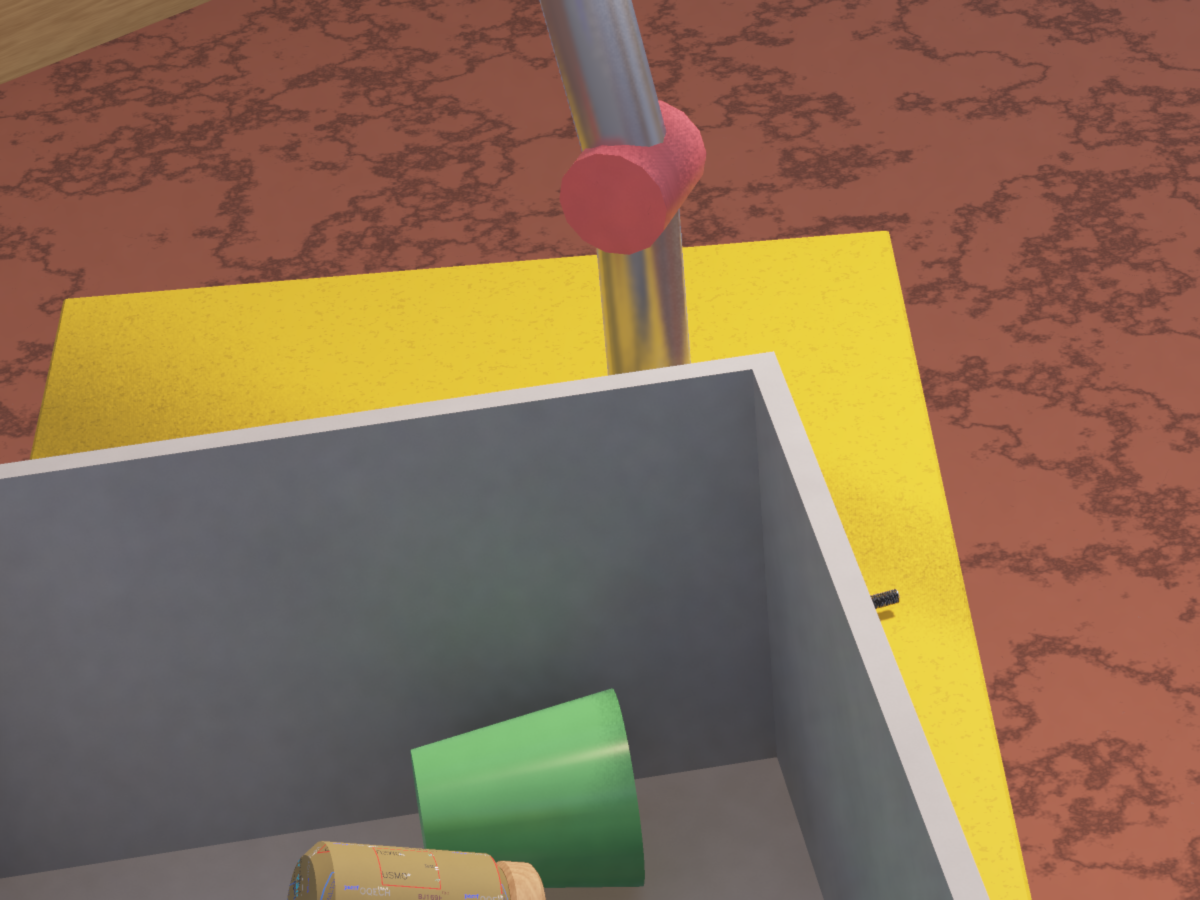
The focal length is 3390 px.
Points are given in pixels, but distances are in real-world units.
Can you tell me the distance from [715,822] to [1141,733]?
128.4 cm

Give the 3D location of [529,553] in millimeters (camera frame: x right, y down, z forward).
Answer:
(-32, 47, 1543)

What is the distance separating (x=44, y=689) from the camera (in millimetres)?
1541

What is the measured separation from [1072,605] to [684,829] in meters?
1.436

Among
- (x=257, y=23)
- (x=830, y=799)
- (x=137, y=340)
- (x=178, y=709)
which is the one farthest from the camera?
(x=257, y=23)

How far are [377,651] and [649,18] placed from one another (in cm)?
258.1

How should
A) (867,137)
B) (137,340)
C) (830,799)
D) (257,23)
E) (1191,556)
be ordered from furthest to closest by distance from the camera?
(257,23), (867,137), (1191,556), (137,340), (830,799)

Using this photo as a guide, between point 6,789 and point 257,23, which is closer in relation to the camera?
point 6,789

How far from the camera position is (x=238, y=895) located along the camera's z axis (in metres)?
1.568

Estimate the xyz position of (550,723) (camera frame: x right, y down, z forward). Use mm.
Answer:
(-22, 122, 1518)

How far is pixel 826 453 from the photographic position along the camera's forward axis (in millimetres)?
1856

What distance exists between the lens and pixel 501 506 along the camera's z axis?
5.011 ft

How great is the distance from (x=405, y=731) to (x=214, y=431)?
39.2 cm

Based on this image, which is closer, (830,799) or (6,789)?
(830,799)

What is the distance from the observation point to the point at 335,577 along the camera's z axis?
5.031 ft

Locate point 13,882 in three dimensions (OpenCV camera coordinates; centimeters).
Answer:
(-27.5, 20.3, 158.9)

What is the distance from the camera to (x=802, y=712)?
4.960ft

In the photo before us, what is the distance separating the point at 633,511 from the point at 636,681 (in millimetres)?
95

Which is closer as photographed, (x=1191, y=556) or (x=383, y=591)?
(x=383, y=591)

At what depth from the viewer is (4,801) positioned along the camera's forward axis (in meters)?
1.570

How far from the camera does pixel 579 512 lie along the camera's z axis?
5.037 ft

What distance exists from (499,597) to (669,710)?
0.353ft

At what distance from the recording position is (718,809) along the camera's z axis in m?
1.594
